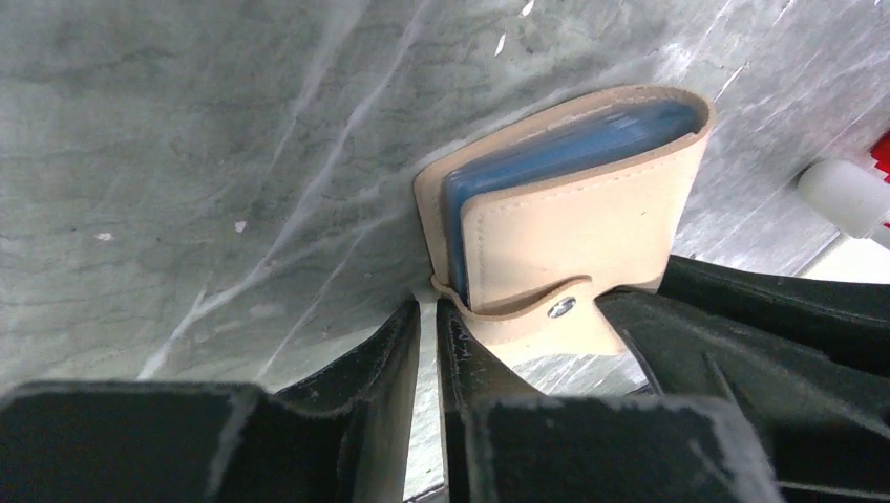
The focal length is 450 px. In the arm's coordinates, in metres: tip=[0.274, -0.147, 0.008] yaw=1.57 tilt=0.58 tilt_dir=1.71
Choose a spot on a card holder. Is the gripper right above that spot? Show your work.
Card holder: at (570, 233)
Where the gripper would land: (421, 302)
Gap right in the picture: about 0.027 m
Gap up in the picture: about 0.042 m
Picture right, in the arm's axes = (cos(yaw), sin(yaw)) = (cos(1.57), sin(1.57)) = (0.001, 1.000)
Picture up, in the arm's axes = (-sin(yaw), cos(yaw)) = (-1.000, 0.001)
Move = gap right * picture right + gap up * picture up = 0.027 * (0.001, 1.000) + 0.042 * (-1.000, 0.001) = (-0.042, 0.027) m
Goal = tip + move = (0.274, -0.147) + (-0.042, 0.027) = (0.232, -0.120) m
Distance to move = sqrt((-0.042)^2 + 0.027^2) = 0.050 m
Lined up (within 0.02 m)? 0.050 >= 0.02, so no
